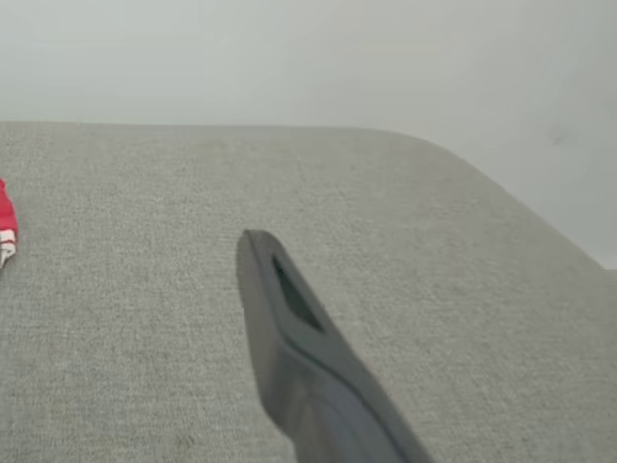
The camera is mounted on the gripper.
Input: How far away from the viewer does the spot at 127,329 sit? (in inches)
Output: About 9.8 inches from the camera.
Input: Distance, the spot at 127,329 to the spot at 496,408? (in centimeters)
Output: approx 14.9 centimeters
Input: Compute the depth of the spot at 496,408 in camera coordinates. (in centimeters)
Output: About 27.8 centimeters.
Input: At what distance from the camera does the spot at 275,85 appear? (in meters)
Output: Somewhere near 0.655 meters.
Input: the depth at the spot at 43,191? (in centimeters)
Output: The camera is 31.8 centimeters from the spot at 43,191.
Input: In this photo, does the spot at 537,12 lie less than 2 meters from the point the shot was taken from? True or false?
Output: True
